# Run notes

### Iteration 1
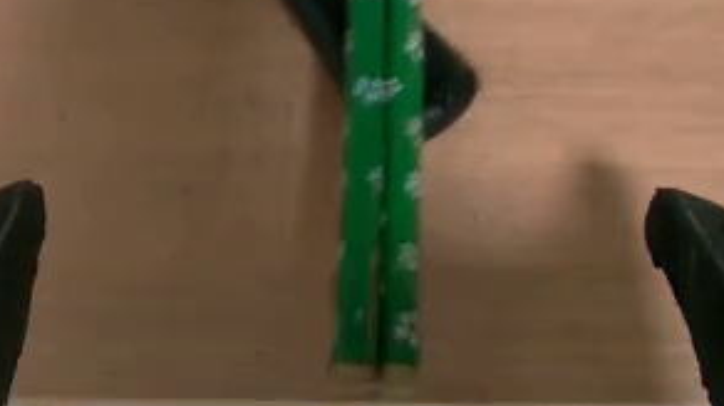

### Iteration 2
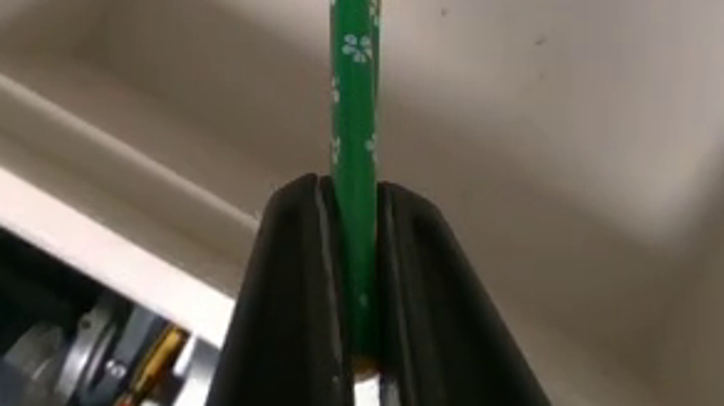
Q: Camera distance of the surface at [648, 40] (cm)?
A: 41.0 cm
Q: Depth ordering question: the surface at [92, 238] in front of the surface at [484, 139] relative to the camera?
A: Yes
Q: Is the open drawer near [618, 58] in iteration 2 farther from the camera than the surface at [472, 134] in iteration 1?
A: Yes
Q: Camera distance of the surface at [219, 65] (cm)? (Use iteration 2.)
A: 41.6 cm
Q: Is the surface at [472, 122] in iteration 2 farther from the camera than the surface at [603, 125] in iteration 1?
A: Yes
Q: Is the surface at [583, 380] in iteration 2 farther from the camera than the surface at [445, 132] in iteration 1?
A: Yes
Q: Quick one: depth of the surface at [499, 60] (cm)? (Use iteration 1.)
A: 17.7 cm
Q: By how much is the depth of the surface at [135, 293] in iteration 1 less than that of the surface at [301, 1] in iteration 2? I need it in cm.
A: 26.0 cm
